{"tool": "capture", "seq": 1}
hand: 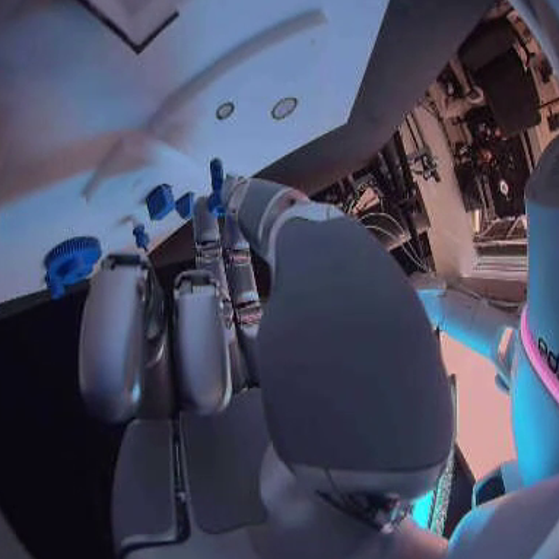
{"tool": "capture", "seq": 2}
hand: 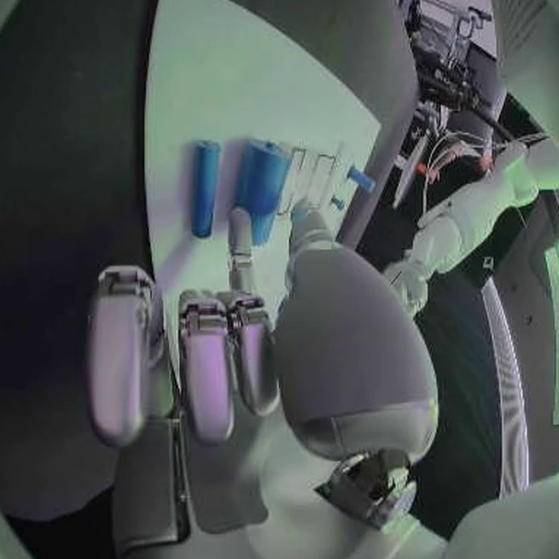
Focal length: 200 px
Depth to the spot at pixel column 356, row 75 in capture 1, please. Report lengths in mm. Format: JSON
{"estimate_mm": 132}

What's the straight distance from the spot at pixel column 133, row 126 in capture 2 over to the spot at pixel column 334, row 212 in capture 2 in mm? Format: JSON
{"estimate_mm": 313}

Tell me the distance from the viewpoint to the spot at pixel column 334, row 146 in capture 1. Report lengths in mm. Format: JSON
{"estimate_mm": 291}

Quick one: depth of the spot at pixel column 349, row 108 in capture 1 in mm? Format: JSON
{"estimate_mm": 188}

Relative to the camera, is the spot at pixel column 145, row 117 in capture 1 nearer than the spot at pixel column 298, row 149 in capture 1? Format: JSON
{"estimate": true}

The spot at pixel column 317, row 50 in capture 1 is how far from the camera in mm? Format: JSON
{"estimate_mm": 93}

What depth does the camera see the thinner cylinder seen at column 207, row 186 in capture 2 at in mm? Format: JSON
{"estimate_mm": 104}

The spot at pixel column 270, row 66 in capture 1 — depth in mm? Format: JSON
{"estimate_mm": 90}

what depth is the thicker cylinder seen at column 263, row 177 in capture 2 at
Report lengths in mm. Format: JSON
{"estimate_mm": 120}

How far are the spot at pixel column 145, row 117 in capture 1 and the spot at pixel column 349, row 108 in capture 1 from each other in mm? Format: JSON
{"estimate_mm": 210}

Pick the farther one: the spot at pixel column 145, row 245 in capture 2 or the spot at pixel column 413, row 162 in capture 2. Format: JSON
{"estimate": "spot at pixel column 413, row 162 in capture 2"}

